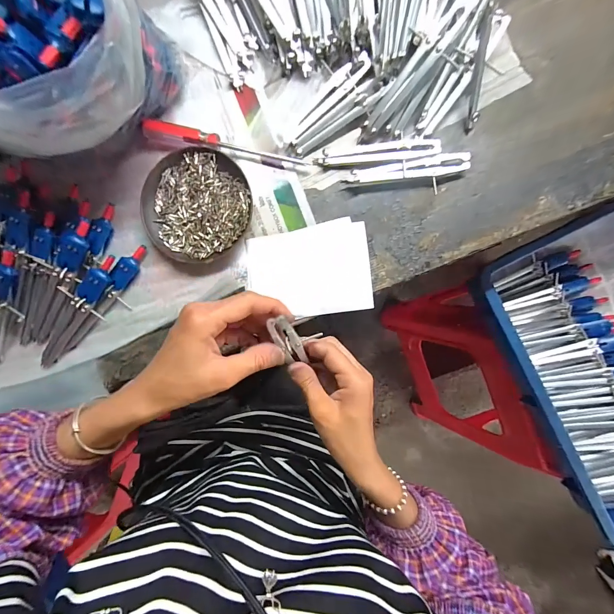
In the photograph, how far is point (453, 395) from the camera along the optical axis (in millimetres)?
978

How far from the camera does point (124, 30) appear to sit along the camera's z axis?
0.252 m

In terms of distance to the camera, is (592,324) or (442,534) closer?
(442,534)

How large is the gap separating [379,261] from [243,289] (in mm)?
152

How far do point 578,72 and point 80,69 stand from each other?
0.459 metres

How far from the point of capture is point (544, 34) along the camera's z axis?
1.172 feet

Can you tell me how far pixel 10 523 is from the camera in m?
0.212

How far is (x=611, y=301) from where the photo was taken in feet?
1.666

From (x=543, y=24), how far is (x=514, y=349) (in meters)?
0.350

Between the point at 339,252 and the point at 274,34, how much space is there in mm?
230

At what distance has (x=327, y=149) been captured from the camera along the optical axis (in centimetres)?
35.2

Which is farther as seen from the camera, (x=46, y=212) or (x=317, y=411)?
(x=46, y=212)

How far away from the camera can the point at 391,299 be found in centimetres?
95.4

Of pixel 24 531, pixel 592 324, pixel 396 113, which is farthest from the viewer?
pixel 592 324

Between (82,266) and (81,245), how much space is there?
0.026m

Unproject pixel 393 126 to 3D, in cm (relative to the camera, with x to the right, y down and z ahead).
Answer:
(8.5, -18.0, 34.6)

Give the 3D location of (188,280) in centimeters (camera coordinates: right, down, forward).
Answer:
(-13.5, -2.8, 34.6)

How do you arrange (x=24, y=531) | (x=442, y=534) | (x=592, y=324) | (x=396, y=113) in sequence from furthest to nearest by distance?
(x=592, y=324), (x=396, y=113), (x=442, y=534), (x=24, y=531)

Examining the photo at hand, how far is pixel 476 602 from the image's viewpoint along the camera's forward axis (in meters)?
0.276

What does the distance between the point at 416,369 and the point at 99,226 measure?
756mm

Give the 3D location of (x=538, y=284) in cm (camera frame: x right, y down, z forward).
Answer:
(33.5, -2.8, 49.7)

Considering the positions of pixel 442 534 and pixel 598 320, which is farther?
pixel 598 320

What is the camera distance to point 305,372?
28.6 centimetres
